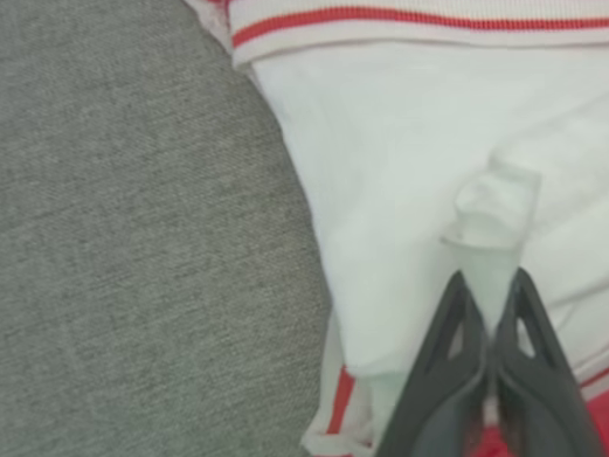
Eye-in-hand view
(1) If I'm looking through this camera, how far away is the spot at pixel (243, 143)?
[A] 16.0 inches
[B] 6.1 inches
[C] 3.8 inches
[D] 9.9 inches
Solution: [B]
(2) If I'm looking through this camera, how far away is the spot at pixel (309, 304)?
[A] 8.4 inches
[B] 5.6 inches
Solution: [B]
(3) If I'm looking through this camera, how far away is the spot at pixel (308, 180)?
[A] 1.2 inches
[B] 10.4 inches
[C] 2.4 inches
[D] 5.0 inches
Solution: [D]
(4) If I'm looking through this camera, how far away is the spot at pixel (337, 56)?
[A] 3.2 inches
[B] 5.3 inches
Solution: [B]
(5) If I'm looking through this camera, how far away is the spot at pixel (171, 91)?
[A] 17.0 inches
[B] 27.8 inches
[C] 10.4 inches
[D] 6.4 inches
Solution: [D]
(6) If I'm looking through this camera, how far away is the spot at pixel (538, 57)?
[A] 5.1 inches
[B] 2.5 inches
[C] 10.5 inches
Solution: [A]
